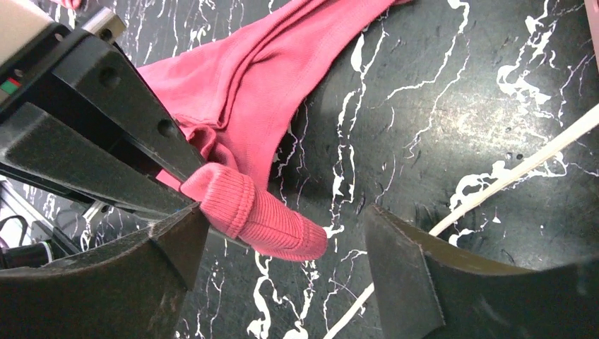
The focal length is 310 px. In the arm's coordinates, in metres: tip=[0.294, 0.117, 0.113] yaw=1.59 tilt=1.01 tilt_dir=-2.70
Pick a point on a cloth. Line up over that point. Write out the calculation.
Cloth: at (232, 87)
Where the gripper would land: (283, 208)
Offset right in the image ≈ -0.121 m
Offset up in the image ≈ 0.100 m
Image right, in the arm's axes = (cos(yaw), sin(yaw)) = (cos(1.59), sin(1.59)) = (-0.019, 1.000)
Image up, in the arm's axes = (-sin(yaw), cos(yaw)) = (-1.000, -0.019)
Move = offset right * image right + offset up * image up = -0.121 * (-0.019, 1.000) + 0.100 * (-1.000, -0.019) = (-0.098, -0.123) m
Target = tip + move = (0.294, 0.117) + (-0.098, -0.123) = (0.196, -0.006) m
Length of the move = sqrt((-0.098)^2 + (-0.123)^2) = 0.157 m
Lined up before the move (within 0.02 m)? 0.157 >= 0.02, so no
